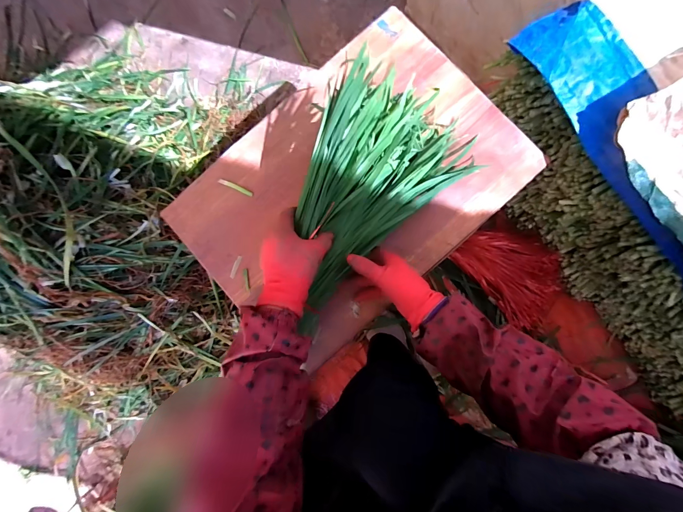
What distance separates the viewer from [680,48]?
0.426 m

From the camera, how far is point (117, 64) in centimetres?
85.0

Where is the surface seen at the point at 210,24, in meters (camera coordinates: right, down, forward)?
(-0.368, -0.653, 0.857)

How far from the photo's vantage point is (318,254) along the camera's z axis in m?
0.380

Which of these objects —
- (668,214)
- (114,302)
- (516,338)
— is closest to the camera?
(516,338)

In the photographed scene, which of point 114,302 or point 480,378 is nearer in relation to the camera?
point 480,378

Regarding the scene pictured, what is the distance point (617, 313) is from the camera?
0.646 m

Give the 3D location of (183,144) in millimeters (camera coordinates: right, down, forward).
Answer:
(-406, -287, 782)

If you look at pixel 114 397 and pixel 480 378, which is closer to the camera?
pixel 480 378

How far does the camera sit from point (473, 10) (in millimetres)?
640

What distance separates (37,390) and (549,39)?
1.331 metres

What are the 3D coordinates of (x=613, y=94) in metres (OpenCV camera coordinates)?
(0.389, -0.231, 0.435)

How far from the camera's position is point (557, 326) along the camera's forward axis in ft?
2.313

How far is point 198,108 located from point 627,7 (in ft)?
2.954

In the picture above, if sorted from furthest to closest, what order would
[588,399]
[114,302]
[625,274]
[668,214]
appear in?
[114,302], [625,274], [668,214], [588,399]

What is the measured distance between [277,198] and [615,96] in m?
0.526

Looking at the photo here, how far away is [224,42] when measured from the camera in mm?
849

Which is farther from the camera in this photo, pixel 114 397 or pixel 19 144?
pixel 114 397

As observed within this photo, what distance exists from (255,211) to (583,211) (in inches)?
23.03

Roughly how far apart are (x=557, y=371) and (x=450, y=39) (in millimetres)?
771

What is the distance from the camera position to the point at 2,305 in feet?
1.924

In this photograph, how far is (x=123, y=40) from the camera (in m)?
0.863

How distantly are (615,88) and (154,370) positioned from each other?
3.371 ft
